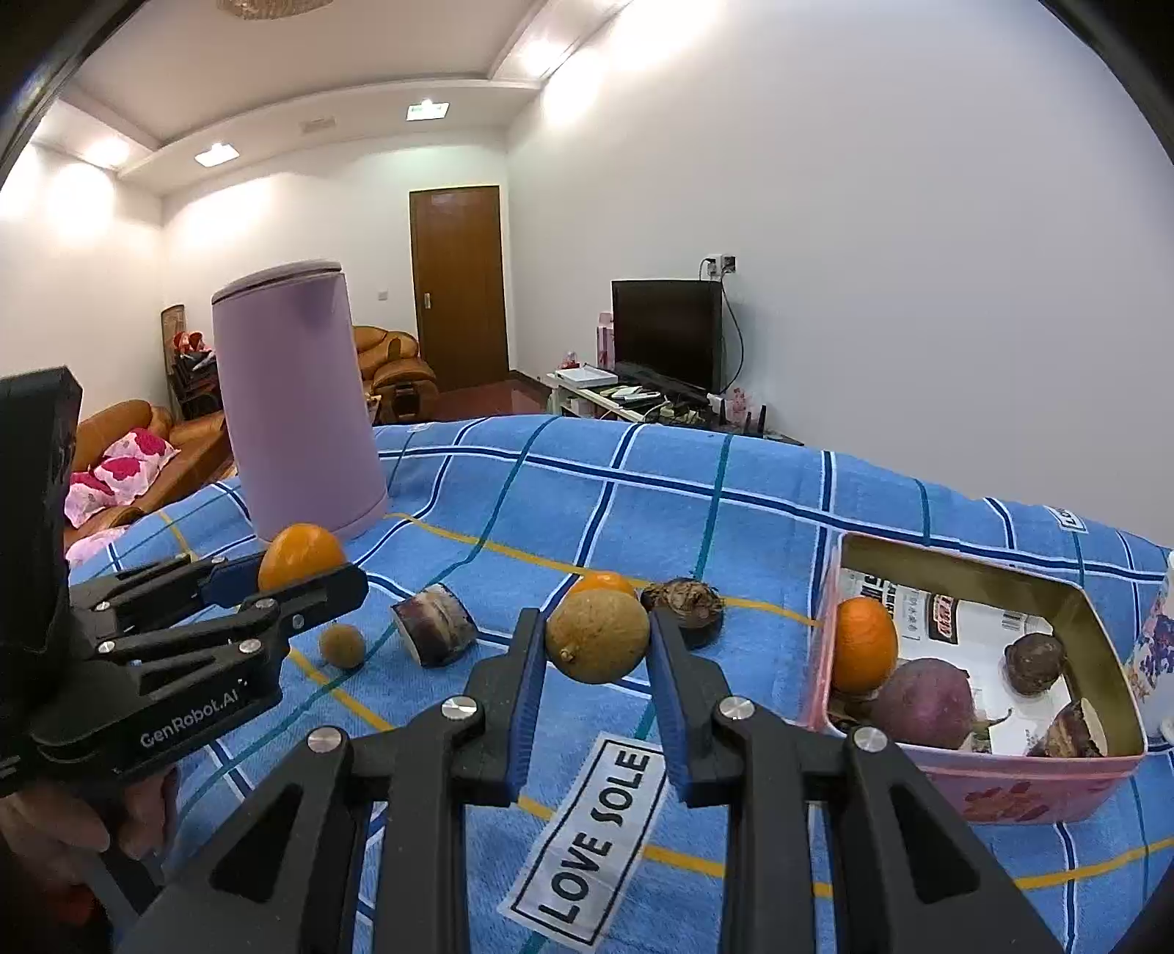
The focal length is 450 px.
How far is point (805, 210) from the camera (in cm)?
115.5
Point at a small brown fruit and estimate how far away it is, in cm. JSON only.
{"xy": [342, 646], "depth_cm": 20.9}
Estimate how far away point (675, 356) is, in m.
1.824
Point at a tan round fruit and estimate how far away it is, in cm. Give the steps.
Pixel: (599, 635)
Edges: (562, 599), (640, 662)
Size in the image = sqrt((640 - 562)**2 + (662 - 599)**2) = 100 px
Physical size ~ 2.6 cm
Depth = focal length * physical size / size in the image = 450 * 2.6 / 100 = 11.7 cm
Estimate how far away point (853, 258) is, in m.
1.072
